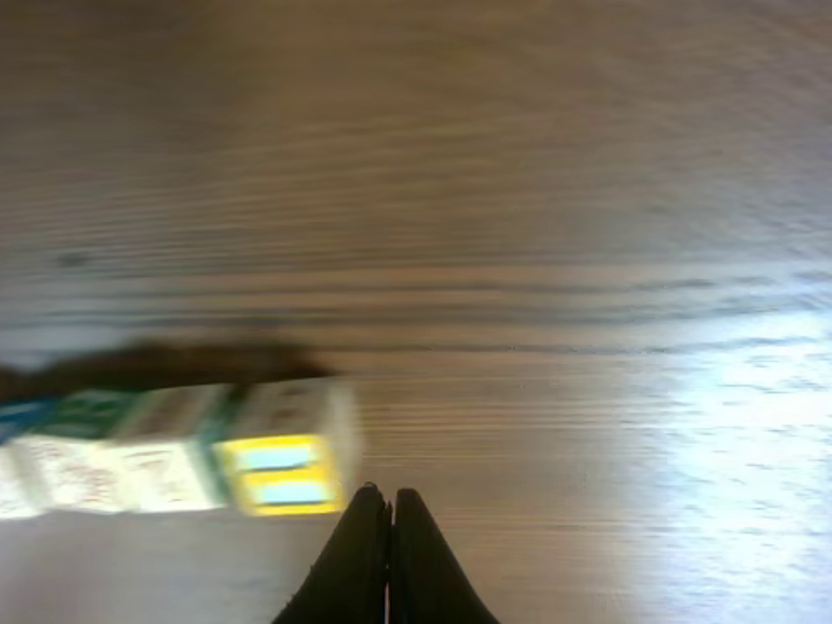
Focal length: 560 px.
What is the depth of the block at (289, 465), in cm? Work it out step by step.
Real size ≈ 4.0 cm
Opposite edges: (284, 382), (293, 513)
Size in the image = √((293 - 284)² + (513 - 382)²) = 131 px
Depth = focal length · real size / size in the image = 560 · 4.0 / 131 = 17.1 cm
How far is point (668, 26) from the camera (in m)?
0.13
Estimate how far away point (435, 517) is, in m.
0.20
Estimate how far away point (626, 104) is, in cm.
13.6
